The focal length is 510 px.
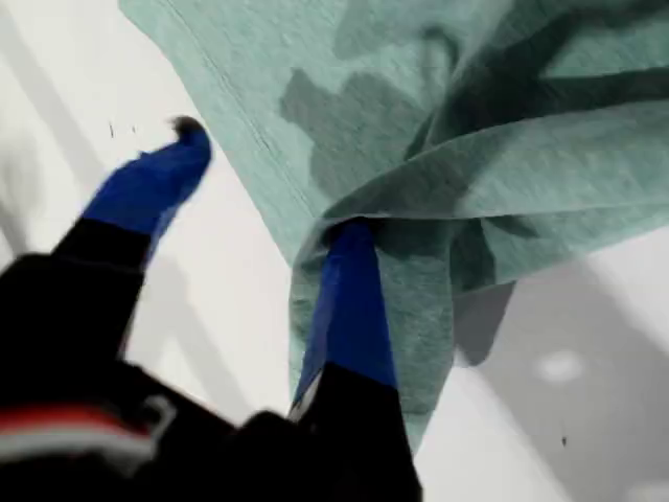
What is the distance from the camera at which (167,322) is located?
307mm

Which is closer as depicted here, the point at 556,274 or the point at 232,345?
the point at 556,274

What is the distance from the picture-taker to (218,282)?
0.263m

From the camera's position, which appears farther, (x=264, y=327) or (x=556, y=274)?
(x=264, y=327)

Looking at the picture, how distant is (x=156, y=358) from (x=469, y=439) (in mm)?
213

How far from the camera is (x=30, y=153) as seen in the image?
347mm

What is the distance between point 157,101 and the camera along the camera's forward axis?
244mm

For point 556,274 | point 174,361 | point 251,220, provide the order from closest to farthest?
point 556,274, point 251,220, point 174,361

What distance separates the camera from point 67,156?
12.50 inches

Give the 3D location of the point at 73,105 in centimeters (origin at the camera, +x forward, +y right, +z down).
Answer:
(29.3, -14.6, -8.3)

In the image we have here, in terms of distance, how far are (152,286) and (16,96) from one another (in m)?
0.157

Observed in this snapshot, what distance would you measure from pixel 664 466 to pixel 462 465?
0.229 feet

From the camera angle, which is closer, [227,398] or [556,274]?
[556,274]

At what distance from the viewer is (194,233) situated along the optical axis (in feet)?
0.863

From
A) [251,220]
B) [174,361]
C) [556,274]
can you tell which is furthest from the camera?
[174,361]

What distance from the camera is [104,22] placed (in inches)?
9.86

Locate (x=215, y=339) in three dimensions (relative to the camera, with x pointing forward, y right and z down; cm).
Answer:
(28.2, -6.3, 4.8)

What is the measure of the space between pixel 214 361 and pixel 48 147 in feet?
0.576

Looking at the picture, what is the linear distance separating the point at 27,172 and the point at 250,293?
21.5 centimetres

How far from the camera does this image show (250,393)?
27.8 centimetres

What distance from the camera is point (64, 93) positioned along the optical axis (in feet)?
0.970

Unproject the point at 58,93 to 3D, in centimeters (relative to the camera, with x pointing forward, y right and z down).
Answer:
(30.0, -15.8, -9.2)

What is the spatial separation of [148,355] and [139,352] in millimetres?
12
